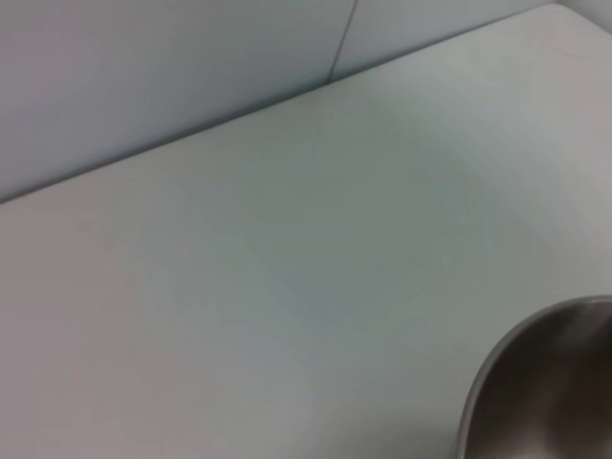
From the lens, the spot at (124, 218) is about 12.6 in away.
In the depth comparison of the spot at (445, 319) and the spot at (350, 53), the closer one is the spot at (445, 319).
The spot at (232, 365) has a depth from the camera of 11.0 in.
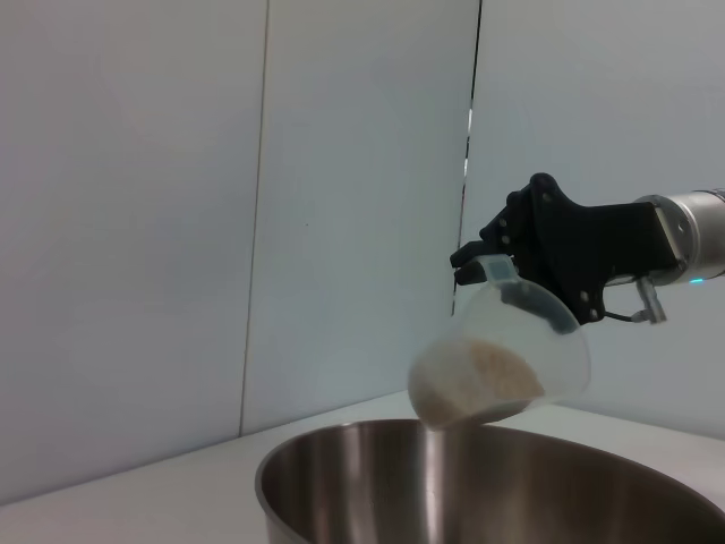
From the lens, the spot at (647, 248) is about 16.1 in away.
The spot at (636, 394) has a depth from the camera of 34.3 in.
